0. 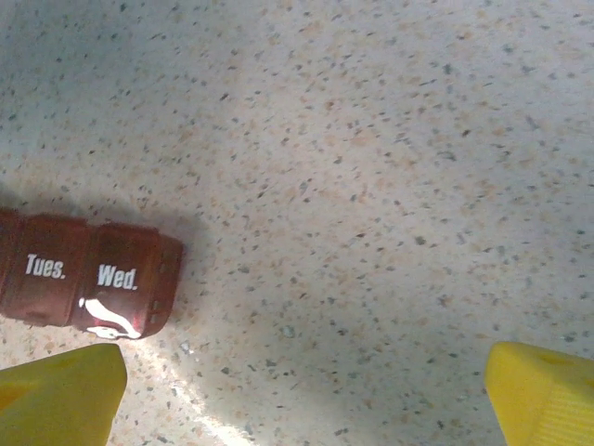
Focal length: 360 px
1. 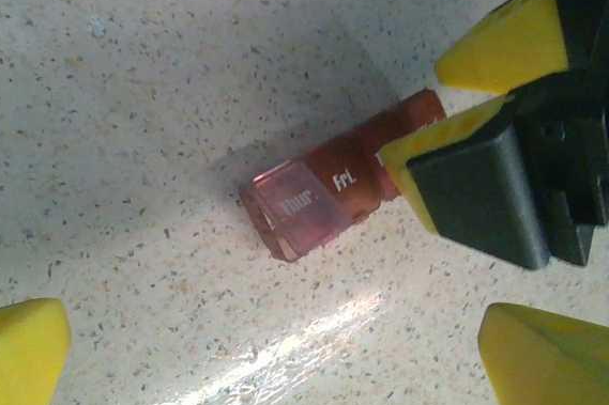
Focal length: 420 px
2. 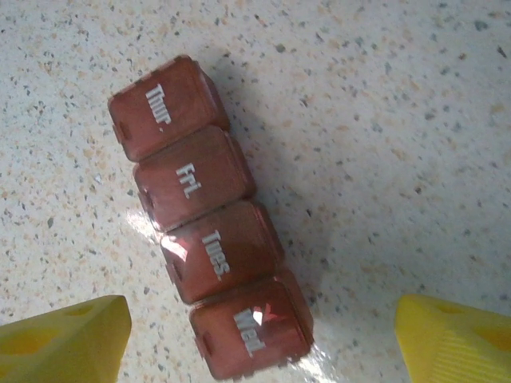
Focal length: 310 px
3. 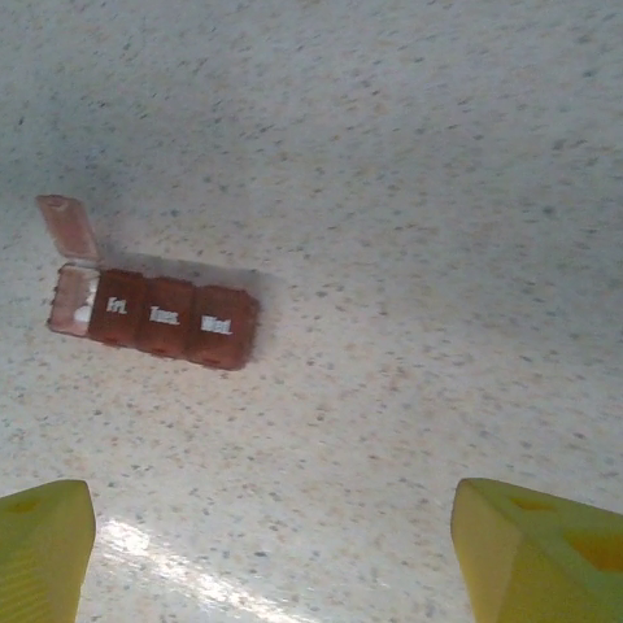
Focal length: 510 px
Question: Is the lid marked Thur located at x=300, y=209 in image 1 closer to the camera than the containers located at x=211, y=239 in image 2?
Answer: No

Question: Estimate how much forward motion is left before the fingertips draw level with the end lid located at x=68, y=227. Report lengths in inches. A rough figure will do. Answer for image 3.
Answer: Approximately 7 inches

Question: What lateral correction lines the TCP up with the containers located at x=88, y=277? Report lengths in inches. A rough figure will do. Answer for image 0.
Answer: 3 inches to the left

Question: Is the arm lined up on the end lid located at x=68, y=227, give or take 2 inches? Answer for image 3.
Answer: No

